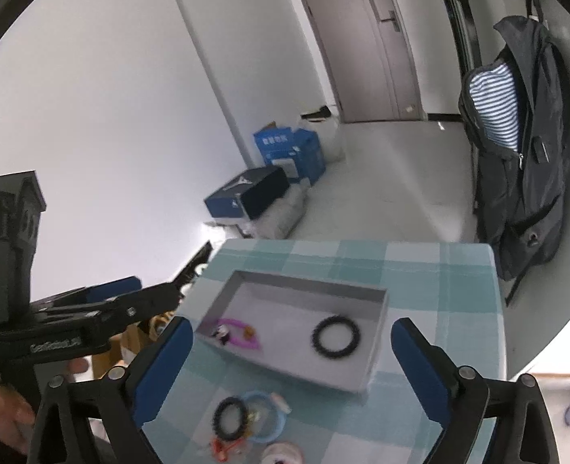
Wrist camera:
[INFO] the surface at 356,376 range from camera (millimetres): 203
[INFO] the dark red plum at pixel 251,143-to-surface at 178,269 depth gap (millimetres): dark red plum not found
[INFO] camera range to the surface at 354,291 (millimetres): 225
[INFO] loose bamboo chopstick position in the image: not in this picture
